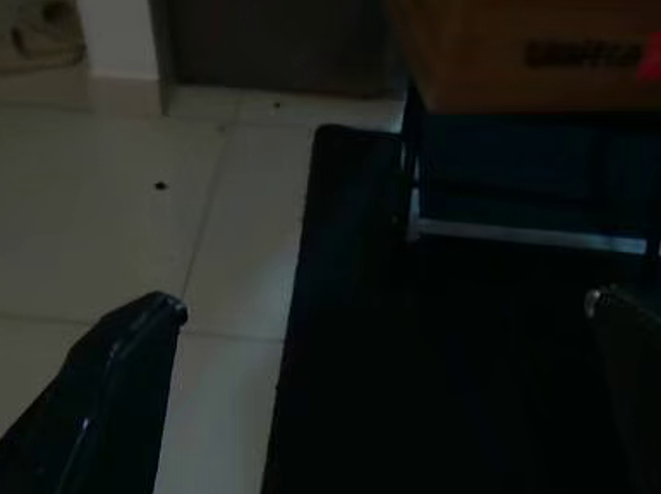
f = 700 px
ok so the surface at (239, 326) and the surface at (88, 6), which one is further away from the camera in this shot -> The surface at (88, 6), it's more distant.
How much extra distance from the camera does the surface at (569, 110) have compared with the surface at (83, 427)? -> By about 735 mm.
Roughly how far is the surface at (344, 225) from the surface at (28, 436) in the actual scene? -> Estimated: 1138 mm.
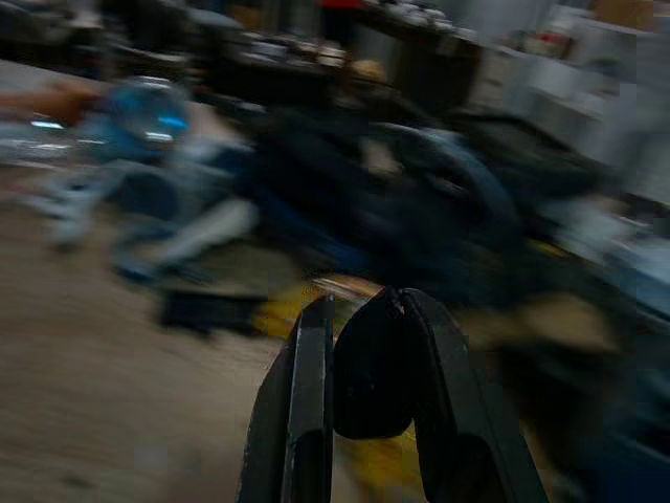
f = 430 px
ok so the surface at (302, 224) and the surface at (181, 345), which one is further away from the camera in this shot -> The surface at (302, 224), it's more distant.
How much extra distance from the camera does the surface at (92, 182) have compared with the surface at (335, 267)? -> By about 49 mm.
Roughly how far is the surface at (335, 267) from the surface at (181, 345) in the actual scene? -> Estimated: 116 mm.
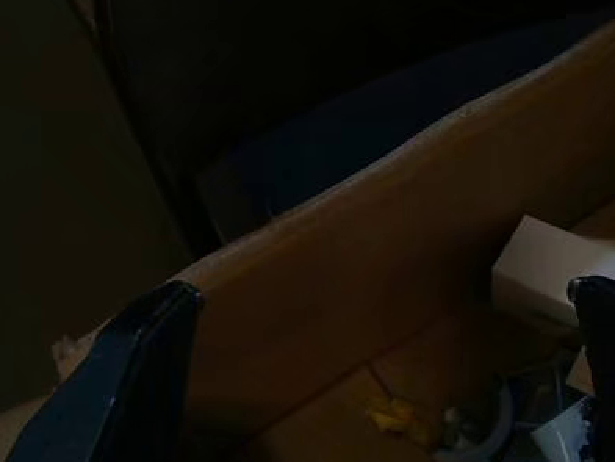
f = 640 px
ok so the surface at (485, 398) and the surface at (288, 57), which one is further away from the camera in this shot -> The surface at (485, 398), it's more distant.
Roughly how far is the surface at (352, 213) from the surface at (288, 57) in the actual scene? -> Estimated: 99 mm.
